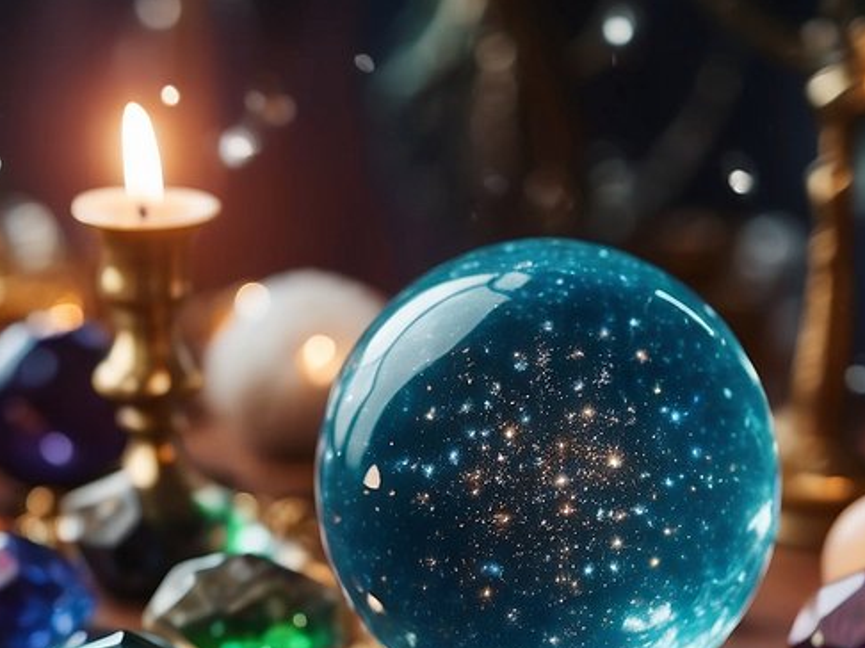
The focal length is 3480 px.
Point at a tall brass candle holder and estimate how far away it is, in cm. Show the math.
Position in the image: (141, 376)
Endpoints: (141, 107), (141, 595)
Size in the image = 595 - 107 = 488 px
True size ≈ 13.1 cm
Distance from the camera = focal length × true size / size in the image = 3480 × 13.1 / 488 = 93.4 cm
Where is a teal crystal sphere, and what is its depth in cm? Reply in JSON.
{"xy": [547, 479], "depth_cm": 75.1}
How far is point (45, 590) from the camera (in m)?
0.895
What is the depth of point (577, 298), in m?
0.757
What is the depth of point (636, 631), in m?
0.767
